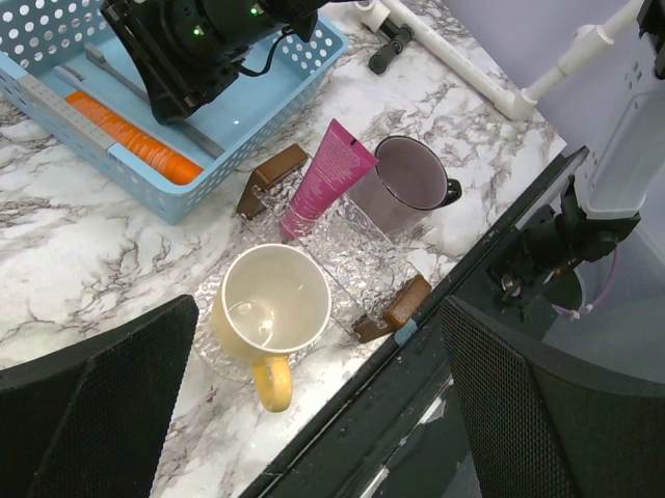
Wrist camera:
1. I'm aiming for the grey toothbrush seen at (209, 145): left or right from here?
left
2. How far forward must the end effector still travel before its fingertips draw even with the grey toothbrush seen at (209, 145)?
I'd say 28 centimeters.
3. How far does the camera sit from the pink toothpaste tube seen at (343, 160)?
Somewhere near 31 centimeters.
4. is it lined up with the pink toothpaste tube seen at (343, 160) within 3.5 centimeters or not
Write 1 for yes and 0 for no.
0
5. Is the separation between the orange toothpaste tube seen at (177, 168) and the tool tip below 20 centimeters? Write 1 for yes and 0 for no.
0
